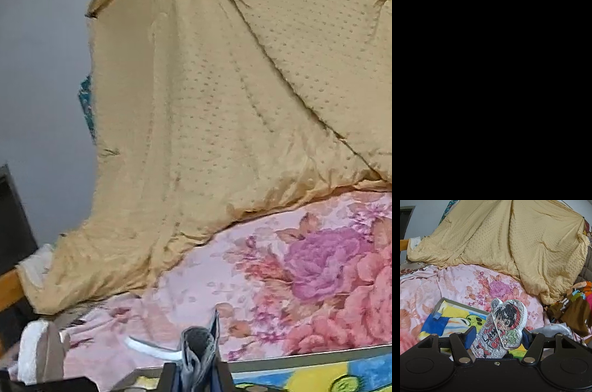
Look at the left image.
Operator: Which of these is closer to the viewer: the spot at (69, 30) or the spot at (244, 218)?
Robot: I'd say the spot at (244, 218).
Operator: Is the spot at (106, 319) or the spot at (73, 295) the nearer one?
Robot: The spot at (106, 319) is the nearer one.
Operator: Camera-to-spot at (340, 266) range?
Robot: Around 53.9 centimetres.
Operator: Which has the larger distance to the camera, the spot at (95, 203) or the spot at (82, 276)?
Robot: The farther one is the spot at (95, 203).
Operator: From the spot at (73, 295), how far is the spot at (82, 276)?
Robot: About 4.7 centimetres, straight-line.
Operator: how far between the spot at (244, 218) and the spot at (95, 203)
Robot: Around 51.7 centimetres, point to point.
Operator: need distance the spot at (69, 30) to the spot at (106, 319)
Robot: About 110.9 centimetres.
